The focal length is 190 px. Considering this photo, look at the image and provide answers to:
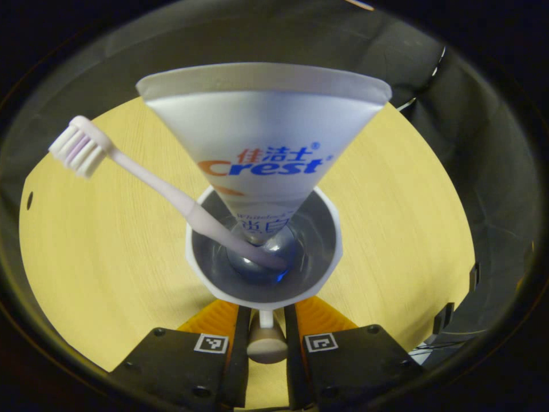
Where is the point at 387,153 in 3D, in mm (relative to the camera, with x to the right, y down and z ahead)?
(215, -115, 287)

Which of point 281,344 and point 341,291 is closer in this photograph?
point 281,344

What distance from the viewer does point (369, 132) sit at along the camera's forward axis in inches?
11.74

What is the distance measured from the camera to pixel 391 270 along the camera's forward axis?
210mm

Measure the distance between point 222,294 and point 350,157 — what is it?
27.4 centimetres

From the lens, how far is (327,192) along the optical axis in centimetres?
23.5

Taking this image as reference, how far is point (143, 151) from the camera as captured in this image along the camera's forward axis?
0.217 metres

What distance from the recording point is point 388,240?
225 millimetres

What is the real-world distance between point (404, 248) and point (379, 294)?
0.300 ft

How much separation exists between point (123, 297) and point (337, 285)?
10.87 inches

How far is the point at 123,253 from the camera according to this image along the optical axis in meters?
0.165

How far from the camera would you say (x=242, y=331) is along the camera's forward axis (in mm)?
75

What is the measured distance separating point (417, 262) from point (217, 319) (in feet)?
0.999

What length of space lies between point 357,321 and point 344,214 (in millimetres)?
168

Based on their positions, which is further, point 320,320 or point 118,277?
point 118,277

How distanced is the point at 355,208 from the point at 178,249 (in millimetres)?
232

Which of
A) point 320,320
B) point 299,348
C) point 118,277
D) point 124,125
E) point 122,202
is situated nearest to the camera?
point 299,348

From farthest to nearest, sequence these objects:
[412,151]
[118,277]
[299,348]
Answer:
[412,151]
[118,277]
[299,348]

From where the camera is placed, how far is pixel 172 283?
0.549ft

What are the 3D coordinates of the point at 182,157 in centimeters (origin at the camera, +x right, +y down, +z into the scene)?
(-12.7, -7.8, 22.3)

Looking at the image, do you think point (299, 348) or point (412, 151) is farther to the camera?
point (412, 151)

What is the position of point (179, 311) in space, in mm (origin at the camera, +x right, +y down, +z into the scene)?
(-108, 136, 157)

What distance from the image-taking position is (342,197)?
23.6 centimetres
